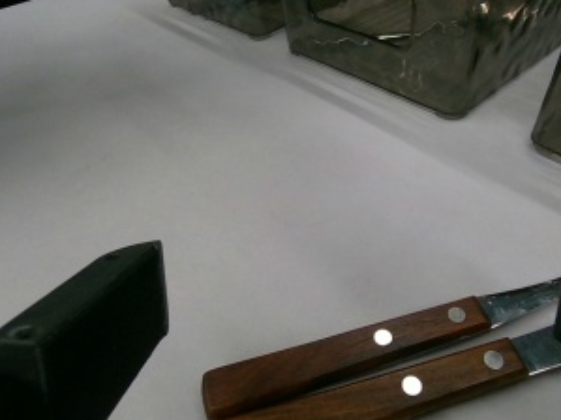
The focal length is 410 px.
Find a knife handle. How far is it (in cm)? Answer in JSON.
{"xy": [248, 385], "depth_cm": 12.7}
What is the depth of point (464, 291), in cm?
15.4
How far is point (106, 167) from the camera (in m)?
0.230
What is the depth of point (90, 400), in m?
0.064
